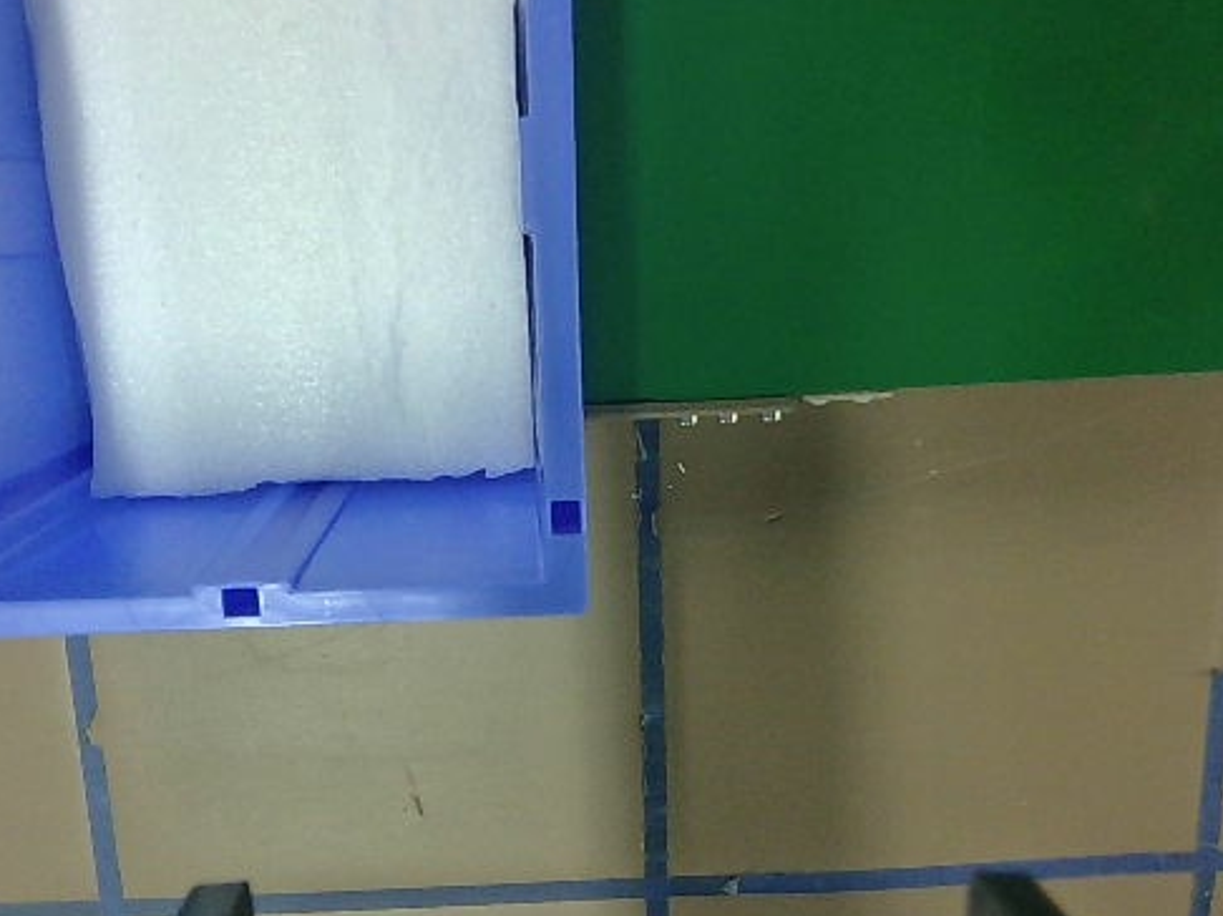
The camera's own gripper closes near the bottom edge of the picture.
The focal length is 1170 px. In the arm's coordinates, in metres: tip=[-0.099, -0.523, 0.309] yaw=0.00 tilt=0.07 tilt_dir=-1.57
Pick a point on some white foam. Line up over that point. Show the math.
White foam: at (278, 56)
Where the gripper would land: (557, 575)
Gap right in the image ≈ -0.091 m
Gap up in the image ≈ 0.162 m
Image right, in the arm's axes = (cos(yaw), sin(yaw)) = (cos(0.00), sin(0.00)) = (1.000, 0.000)
Image up, in the arm's axes = (-sin(yaw), cos(yaw)) = (0.000, 1.000)
Move = gap right × image right + gap up × image up = -0.091 × (1.000, 0.000) + 0.162 × (0.000, 1.000) = (-0.091, 0.162) m
Target = tip + move = (-0.099, -0.523) + (-0.091, 0.162) = (-0.190, -0.361) m
Length of the move = √((-0.091)² + 0.162²) = 0.186 m
Lined up before the move (within 0.02 m)? 0.186 ≥ 0.02, so no
